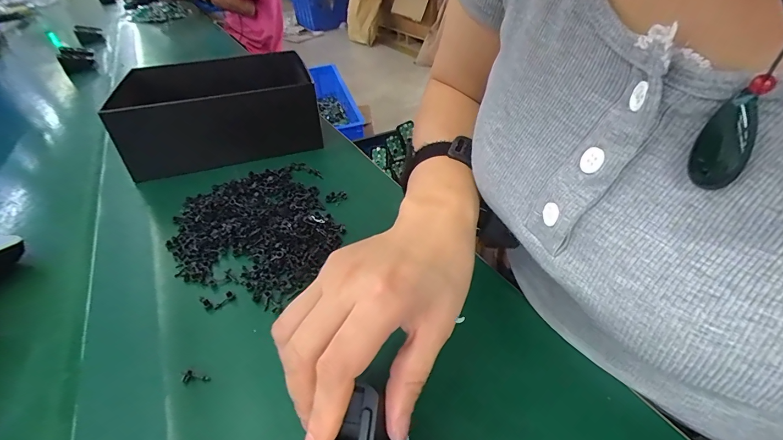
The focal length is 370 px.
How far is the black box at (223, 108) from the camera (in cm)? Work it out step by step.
Edge pixels: (106, 130), (315, 92)
Real size ≈ 28.8 cm
Apparent size = √((315 − 106)² + (130 − 92)²) = 212 px
Distance from the camera = focal length × real size ÷ apparent size = 370 × 28.8 ÷ 212 = 50.3 cm
